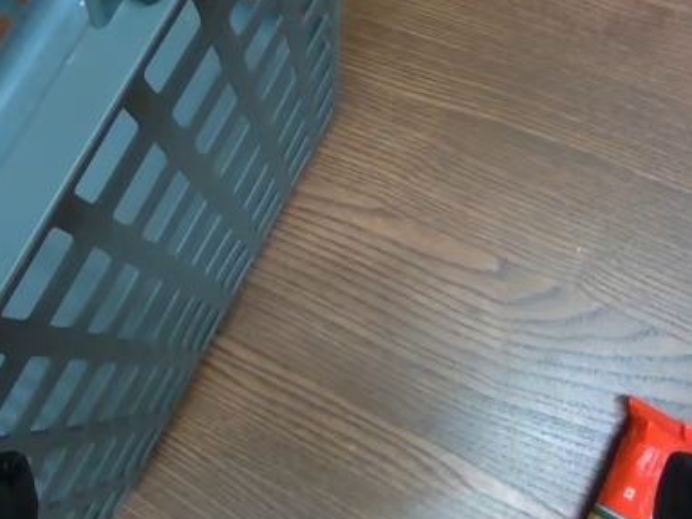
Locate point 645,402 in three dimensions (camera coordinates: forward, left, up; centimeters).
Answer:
(34.8, -17.9, -8.5)

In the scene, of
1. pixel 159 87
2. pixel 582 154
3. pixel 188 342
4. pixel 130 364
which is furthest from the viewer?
pixel 582 154

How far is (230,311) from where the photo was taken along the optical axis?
1.262 ft

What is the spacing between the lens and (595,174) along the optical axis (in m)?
0.383

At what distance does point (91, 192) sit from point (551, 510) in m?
0.306

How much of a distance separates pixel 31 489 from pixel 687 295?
0.373 metres

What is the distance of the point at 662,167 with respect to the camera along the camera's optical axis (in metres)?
0.380

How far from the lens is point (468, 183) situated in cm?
39.0

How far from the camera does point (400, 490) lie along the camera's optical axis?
0.350 metres

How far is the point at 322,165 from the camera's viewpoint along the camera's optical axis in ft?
1.321

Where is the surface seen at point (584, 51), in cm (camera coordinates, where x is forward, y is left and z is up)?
(40.3, -16.2, 14.1)

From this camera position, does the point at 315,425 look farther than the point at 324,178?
No

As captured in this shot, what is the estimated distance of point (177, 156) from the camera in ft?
0.644

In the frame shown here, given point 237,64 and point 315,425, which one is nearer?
point 237,64

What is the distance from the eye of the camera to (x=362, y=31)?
1.389ft

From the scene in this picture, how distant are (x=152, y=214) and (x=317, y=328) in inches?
7.59

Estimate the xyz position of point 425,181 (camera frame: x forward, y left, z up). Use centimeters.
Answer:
(39.3, -5.3, 5.1)

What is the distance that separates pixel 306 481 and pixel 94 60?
28.6 centimetres

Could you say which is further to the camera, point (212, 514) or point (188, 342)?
point (212, 514)

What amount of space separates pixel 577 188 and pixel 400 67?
14.6 cm

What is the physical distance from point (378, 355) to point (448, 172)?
0.129m

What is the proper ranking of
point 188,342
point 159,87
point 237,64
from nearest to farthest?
point 159,87 < point 237,64 < point 188,342

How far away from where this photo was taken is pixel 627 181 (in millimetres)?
380
